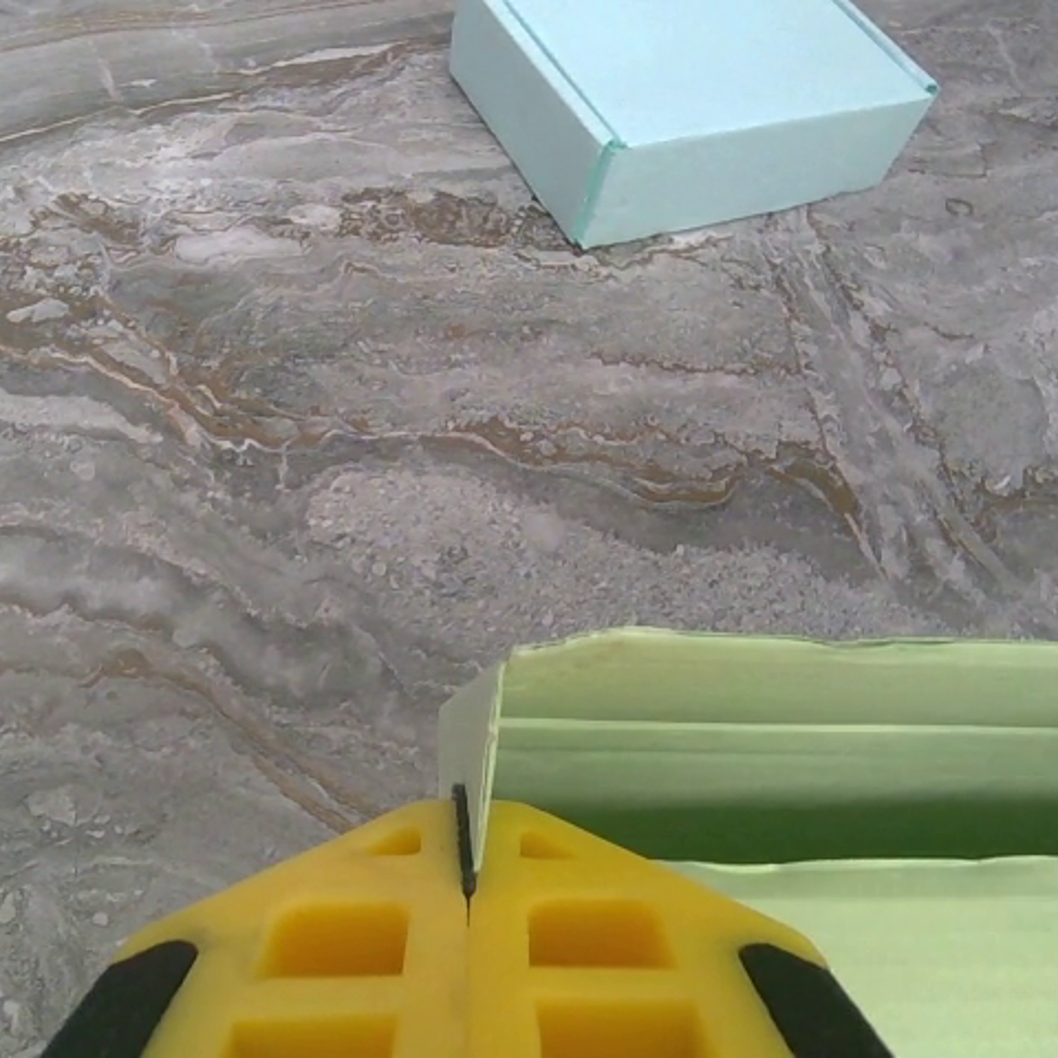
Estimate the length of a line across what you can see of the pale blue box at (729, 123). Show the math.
Real size ≈ 16.5 cm
Edges: (488, 123), (918, 123)
Size in pixels = 918 - 488 = 430 px
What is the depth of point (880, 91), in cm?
31.3
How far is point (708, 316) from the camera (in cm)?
29.8
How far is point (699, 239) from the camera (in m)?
0.319
